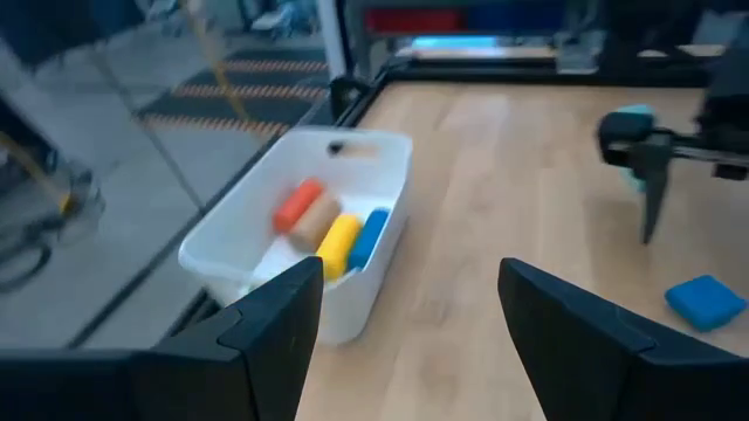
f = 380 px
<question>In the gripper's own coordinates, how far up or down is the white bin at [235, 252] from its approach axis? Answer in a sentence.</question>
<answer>The gripper should go 9.0 centimetres down.</answer>
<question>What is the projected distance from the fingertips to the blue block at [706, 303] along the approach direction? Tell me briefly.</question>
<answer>13.0 centimetres forward.</answer>
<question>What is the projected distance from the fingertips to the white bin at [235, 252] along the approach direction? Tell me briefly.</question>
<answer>20.5 centimetres forward.</answer>
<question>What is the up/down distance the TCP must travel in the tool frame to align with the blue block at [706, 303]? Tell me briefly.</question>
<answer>A correction of 9.3 centimetres down.</answer>
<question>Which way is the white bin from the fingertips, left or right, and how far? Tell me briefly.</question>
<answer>Probably 13.6 centimetres to the left.</answer>
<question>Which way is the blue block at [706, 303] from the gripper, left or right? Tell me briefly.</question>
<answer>My answer: right.</answer>
